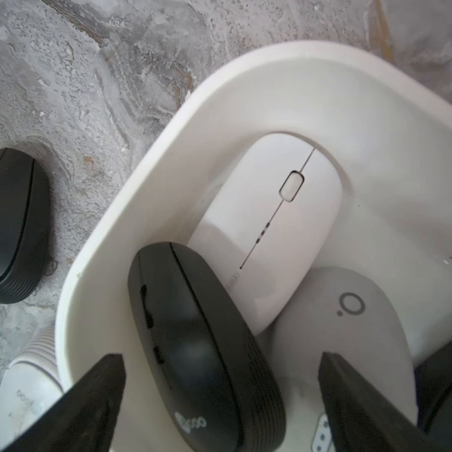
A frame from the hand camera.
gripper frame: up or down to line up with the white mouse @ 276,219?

up

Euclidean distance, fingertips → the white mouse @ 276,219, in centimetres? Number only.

6.3

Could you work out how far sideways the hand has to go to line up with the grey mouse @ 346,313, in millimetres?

right 55

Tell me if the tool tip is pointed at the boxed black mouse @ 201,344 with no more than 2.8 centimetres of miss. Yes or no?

Yes

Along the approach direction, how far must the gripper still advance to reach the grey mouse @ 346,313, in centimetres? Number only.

2.3

